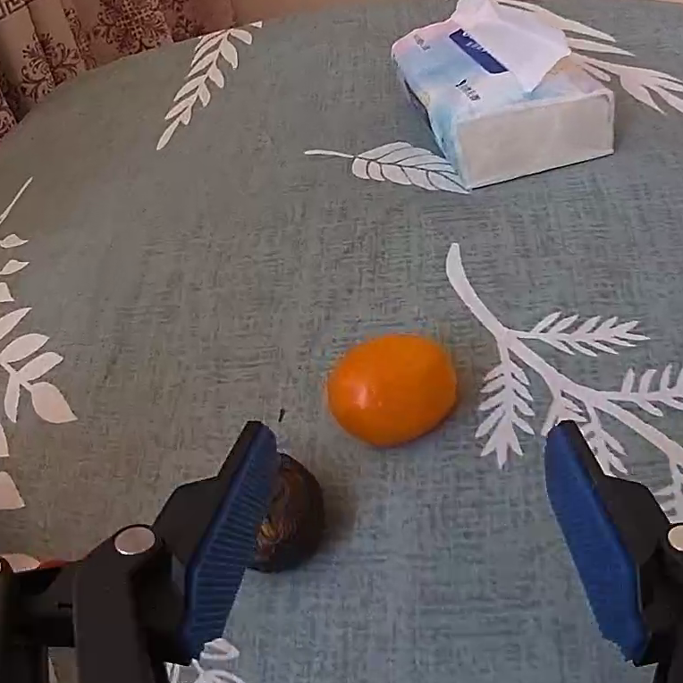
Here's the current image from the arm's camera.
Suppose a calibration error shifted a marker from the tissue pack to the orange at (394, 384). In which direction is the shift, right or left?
Left.
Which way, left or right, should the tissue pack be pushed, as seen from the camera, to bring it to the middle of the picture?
Left.
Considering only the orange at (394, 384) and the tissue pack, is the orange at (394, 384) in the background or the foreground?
The foreground.
